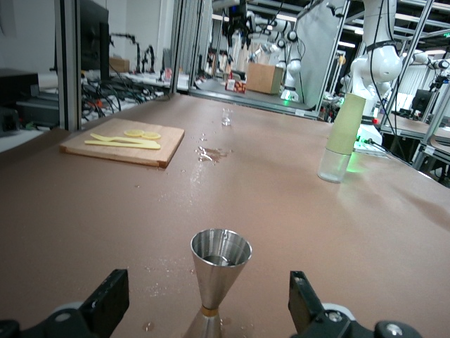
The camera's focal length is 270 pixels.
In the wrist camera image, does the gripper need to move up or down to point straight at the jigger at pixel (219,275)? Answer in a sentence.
To point straight at the jigger at pixel (219,275), the robot's hand shifts in its camera picture down.

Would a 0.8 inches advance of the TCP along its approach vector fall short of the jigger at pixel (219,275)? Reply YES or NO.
YES

